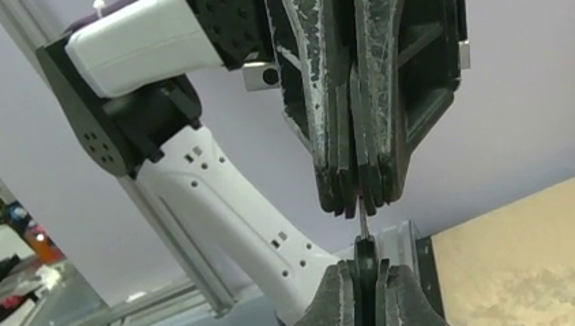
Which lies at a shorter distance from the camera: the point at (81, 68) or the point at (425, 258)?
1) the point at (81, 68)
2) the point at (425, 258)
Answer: 1) the point at (81, 68)
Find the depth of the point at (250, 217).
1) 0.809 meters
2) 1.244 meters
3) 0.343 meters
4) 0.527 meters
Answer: 4) 0.527 meters
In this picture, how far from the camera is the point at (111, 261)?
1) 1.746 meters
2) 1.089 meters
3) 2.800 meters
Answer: 2) 1.089 meters
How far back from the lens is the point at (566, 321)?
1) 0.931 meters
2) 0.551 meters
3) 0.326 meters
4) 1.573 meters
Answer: 2) 0.551 meters
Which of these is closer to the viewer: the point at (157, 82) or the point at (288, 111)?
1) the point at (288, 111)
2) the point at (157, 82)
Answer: 1) the point at (288, 111)
